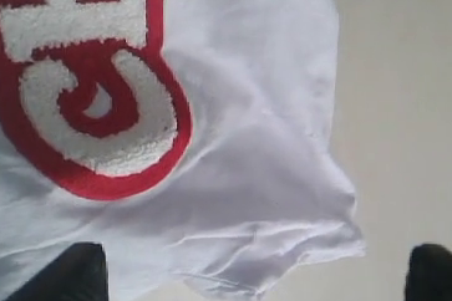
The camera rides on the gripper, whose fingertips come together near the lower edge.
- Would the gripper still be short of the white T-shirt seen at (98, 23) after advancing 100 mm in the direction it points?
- Yep
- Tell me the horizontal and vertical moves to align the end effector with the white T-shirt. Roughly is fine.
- The move is 70 mm left and 17 mm up.
